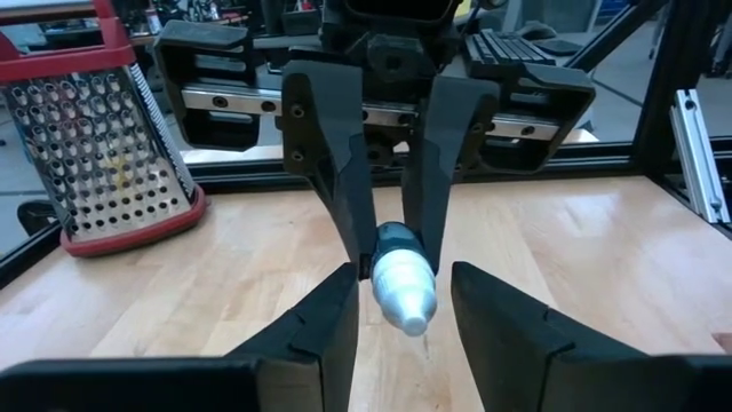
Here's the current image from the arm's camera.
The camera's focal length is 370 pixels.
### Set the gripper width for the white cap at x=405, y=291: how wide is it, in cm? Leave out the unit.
1.5

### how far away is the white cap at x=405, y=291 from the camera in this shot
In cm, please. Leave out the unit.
9.1

